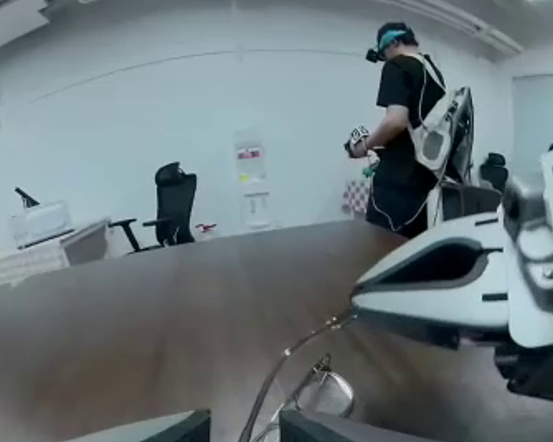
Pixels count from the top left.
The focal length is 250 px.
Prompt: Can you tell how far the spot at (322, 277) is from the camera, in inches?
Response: 17.5

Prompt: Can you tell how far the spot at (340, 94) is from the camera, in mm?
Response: 2625

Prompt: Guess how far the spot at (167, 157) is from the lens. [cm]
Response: 226.8

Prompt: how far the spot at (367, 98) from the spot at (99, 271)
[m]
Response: 2.988

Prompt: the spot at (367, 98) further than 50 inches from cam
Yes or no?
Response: Yes.

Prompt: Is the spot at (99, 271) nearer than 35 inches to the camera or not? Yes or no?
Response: Yes.

